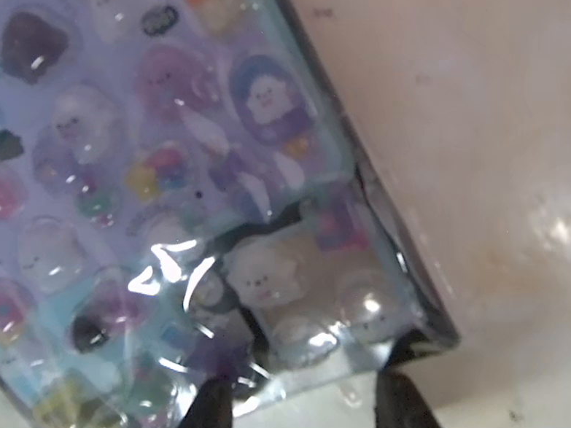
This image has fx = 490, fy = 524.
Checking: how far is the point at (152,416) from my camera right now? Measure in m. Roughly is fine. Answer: 0.11
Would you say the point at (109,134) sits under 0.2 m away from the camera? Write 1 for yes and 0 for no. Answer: 1
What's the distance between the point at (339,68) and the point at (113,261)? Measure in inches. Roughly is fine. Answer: 2
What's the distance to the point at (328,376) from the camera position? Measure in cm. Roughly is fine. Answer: 10
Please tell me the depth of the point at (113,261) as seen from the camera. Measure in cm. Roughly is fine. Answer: 10
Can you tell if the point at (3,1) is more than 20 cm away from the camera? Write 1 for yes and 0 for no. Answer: 0
